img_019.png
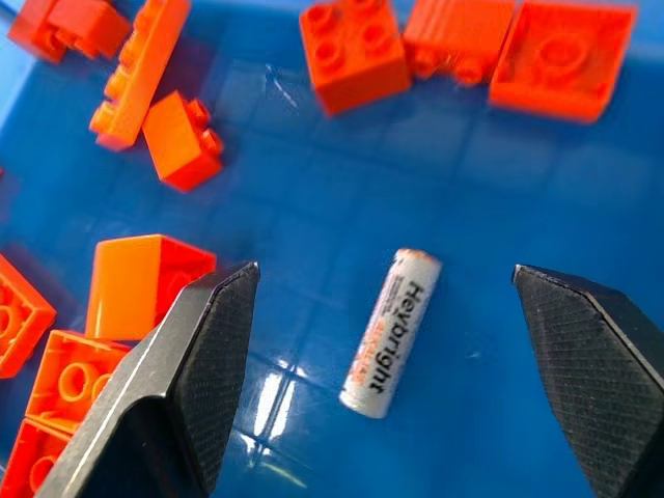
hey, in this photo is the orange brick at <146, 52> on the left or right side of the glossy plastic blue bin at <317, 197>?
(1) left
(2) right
1
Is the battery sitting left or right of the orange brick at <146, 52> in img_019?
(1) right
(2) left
1
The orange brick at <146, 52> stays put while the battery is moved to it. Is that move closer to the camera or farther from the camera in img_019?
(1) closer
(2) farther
2
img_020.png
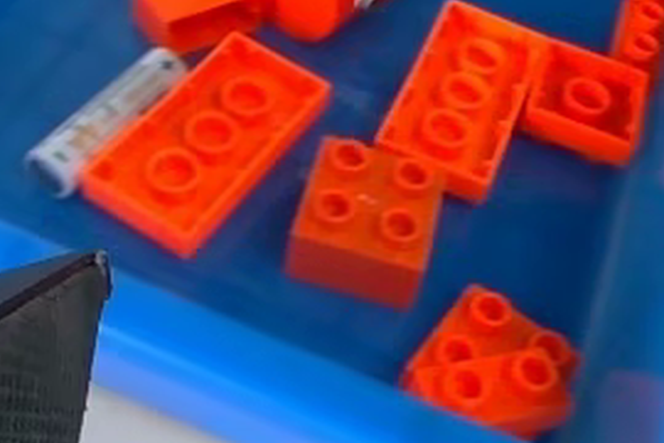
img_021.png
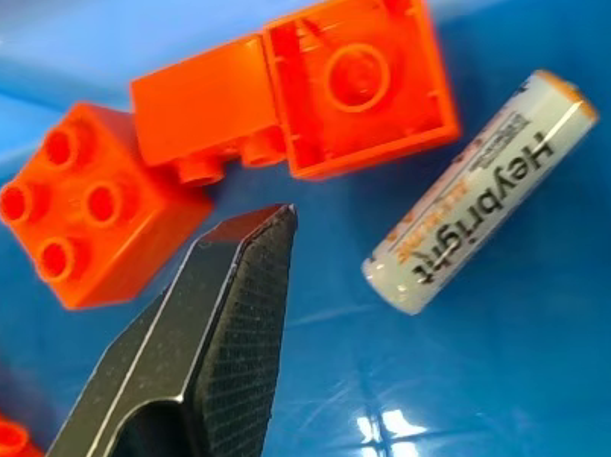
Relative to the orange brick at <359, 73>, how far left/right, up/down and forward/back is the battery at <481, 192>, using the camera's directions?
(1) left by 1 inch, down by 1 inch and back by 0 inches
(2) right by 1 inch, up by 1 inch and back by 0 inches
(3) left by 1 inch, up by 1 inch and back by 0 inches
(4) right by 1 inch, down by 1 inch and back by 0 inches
4
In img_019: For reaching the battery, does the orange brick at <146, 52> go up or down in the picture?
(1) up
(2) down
2
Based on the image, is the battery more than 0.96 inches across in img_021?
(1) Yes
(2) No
2
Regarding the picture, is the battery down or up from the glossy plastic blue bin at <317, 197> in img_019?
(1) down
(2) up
1
